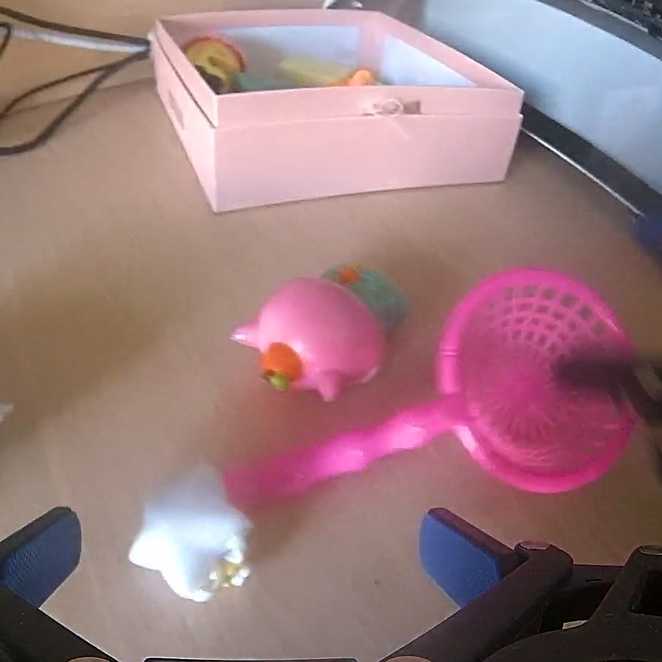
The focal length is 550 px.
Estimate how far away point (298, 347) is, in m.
0.19
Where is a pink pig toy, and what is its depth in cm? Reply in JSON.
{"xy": [320, 335], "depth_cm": 18.9}
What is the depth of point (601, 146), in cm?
29.0
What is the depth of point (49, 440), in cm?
19.2
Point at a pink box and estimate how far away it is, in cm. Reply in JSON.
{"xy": [442, 121], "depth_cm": 27.0}
